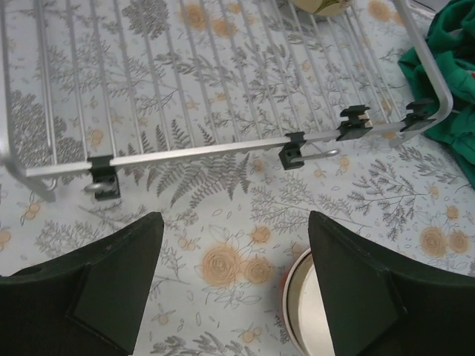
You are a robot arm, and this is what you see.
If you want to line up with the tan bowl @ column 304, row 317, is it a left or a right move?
Looks like right.
